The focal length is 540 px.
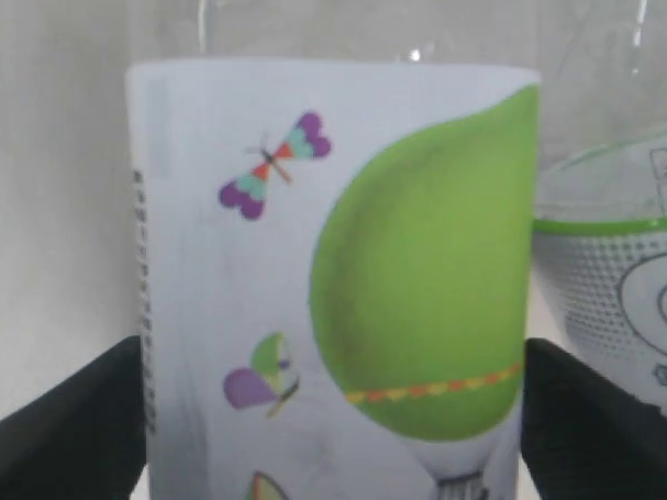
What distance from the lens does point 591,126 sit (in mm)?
144

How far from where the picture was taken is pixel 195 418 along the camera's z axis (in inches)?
2.97

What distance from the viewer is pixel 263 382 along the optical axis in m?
0.072

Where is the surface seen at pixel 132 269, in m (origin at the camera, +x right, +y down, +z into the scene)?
(-0.047, 0.005, 0.128)

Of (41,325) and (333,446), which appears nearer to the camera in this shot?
(333,446)

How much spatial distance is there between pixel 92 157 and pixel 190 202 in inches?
2.56

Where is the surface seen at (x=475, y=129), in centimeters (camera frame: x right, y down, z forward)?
(1.8, -1.6, 7.0)

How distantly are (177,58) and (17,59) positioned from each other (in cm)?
3.2

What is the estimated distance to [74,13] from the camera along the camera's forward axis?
0.372 ft

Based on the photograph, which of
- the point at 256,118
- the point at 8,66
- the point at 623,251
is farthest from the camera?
the point at 8,66

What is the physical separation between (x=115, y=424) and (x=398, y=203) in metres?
0.061

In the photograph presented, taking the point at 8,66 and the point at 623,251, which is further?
the point at 8,66

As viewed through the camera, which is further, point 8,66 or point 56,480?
point 8,66

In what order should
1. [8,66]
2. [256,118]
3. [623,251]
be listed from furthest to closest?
[8,66]
[623,251]
[256,118]

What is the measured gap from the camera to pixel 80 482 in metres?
0.067

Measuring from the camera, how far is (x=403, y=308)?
0.072 m

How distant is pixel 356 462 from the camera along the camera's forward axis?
7.6cm

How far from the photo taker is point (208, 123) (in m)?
0.066

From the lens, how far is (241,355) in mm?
71

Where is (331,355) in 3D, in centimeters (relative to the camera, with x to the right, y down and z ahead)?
(0.0, 1.4, 7.2)

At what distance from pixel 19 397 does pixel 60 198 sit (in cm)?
4.8

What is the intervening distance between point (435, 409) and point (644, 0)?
0.125 m
